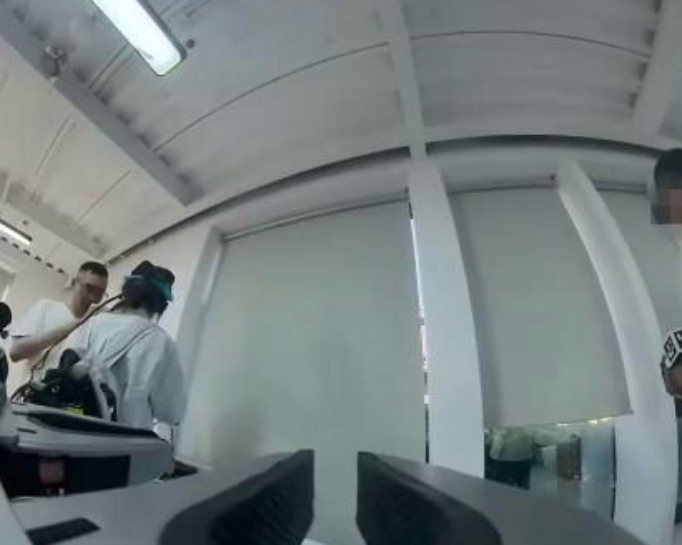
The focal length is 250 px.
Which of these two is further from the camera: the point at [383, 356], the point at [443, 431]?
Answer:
The point at [383, 356].
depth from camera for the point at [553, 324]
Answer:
About 0.95 m.
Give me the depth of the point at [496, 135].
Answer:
About 1.42 m.
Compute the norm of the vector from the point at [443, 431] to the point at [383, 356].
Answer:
About 0.44 m.
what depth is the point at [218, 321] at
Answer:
About 1.58 m.
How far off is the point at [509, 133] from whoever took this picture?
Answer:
About 1.30 m.
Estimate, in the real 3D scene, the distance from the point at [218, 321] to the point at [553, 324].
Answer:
About 1.94 m.
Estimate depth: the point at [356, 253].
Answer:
About 1.49 m.
